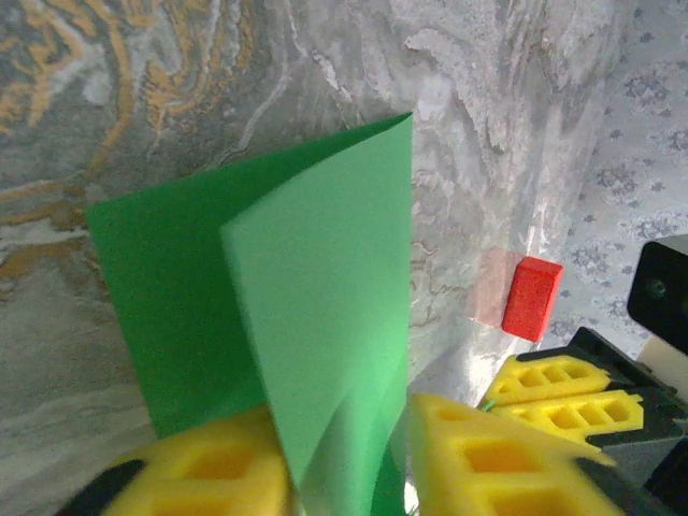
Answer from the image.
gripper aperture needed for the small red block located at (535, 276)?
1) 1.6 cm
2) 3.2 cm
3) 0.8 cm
2)
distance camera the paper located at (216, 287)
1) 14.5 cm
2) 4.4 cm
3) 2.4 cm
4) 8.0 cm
4)
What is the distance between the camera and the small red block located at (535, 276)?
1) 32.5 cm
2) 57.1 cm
1)
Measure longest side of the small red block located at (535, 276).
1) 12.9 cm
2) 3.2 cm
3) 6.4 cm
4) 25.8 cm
3)
